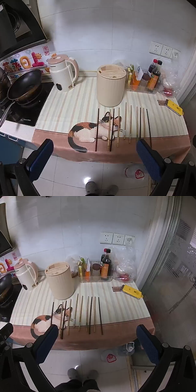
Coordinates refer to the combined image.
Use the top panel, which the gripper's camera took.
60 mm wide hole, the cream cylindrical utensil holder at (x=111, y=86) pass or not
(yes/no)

no

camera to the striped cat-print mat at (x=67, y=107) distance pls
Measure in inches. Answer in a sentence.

The striped cat-print mat at (x=67, y=107) lies at roughly 23.4 in from the camera.

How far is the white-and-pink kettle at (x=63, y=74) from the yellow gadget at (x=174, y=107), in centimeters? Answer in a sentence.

The white-and-pink kettle at (x=63, y=74) and the yellow gadget at (x=174, y=107) are 78.0 cm apart.

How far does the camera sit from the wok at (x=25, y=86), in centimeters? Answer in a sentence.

The z-distance from the camera to the wok at (x=25, y=86) is 63.6 cm.

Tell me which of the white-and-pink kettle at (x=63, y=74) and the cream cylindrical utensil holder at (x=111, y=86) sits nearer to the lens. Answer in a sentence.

Between the cream cylindrical utensil holder at (x=111, y=86) and the white-and-pink kettle at (x=63, y=74), the nearer to the camera turns out to be the cream cylindrical utensil holder.

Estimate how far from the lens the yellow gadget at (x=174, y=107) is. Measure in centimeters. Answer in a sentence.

The yellow gadget at (x=174, y=107) lies at roughly 53.4 cm from the camera.

